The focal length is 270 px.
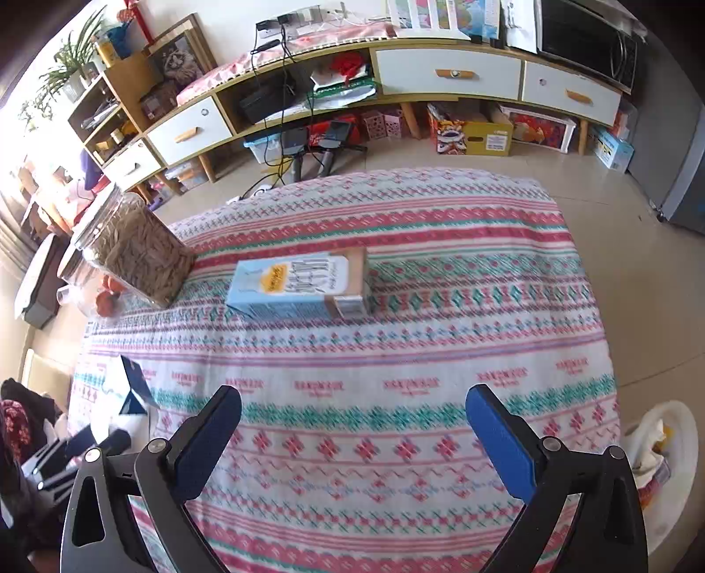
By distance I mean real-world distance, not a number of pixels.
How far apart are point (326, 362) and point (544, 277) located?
21.3 centimetres

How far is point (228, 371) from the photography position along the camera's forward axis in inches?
8.88

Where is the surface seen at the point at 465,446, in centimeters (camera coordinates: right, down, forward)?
(7.9, 9.6, 16.4)

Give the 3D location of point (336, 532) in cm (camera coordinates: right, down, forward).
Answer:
(-1.3, 16.3, 15.1)

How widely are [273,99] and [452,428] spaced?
40.85 inches

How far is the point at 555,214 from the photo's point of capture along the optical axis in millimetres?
240

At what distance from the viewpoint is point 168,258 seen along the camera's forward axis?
259 mm

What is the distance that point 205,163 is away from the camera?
926mm

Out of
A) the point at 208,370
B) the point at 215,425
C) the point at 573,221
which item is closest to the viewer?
the point at 215,425

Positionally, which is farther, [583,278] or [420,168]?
[420,168]

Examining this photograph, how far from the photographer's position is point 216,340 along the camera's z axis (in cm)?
24.1

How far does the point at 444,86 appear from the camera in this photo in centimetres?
61.2

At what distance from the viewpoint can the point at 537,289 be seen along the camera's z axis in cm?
20.2

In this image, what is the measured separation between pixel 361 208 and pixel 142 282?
263 mm

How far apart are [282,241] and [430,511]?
28.6 cm

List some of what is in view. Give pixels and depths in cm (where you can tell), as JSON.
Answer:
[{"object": "low cabinet", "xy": [441, 75]}, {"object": "white trash bin", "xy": [674, 467]}, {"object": "blue box", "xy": [132, 388], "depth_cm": 13.9}]

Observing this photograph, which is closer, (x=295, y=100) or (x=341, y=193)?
(x=341, y=193)

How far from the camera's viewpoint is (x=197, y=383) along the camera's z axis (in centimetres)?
22.2
